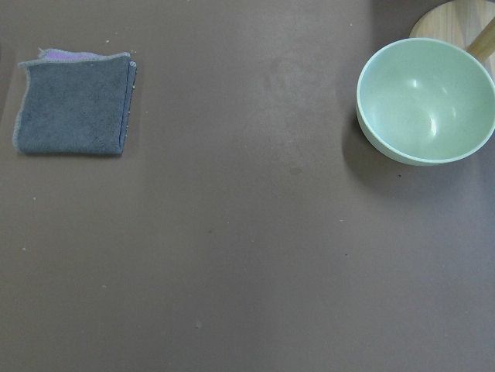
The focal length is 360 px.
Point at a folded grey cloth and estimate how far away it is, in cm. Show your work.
Pixel: (73, 105)
Opposite edges: (22, 100), (130, 105)
Apparent size = √((130 − 22)² + (105 − 100)²) = 108 px
Actual size ≈ 12.7 cm
Depth = focal length × actual size ÷ apparent size = 360 × 12.7 ÷ 108 = 42.3 cm
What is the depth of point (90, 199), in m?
0.391
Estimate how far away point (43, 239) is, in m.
0.382
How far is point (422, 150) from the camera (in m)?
0.378
